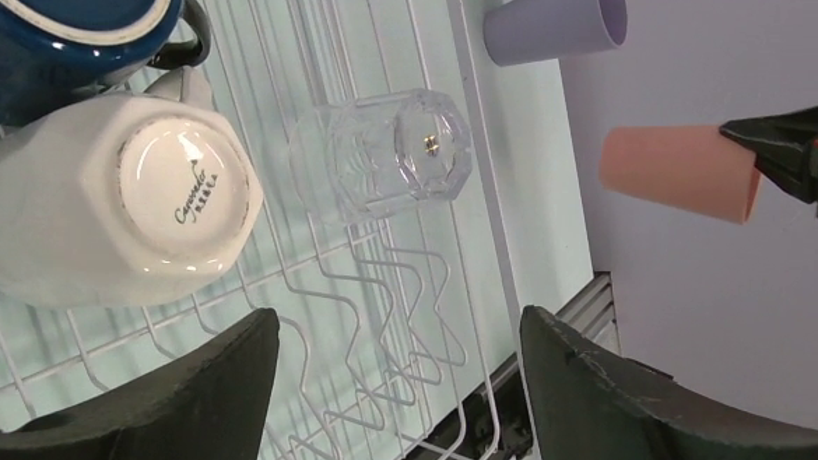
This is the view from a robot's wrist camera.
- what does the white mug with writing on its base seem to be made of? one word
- ceramic
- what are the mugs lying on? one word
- rack
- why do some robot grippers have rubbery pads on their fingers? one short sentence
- the pads add grip so things don't slip out.
- Say whether the arm needs to shift left or right to align with the white mug at [120, 199].
- left
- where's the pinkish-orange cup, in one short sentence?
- it's next to the purple cup, held at its rim by a black gripper tip.
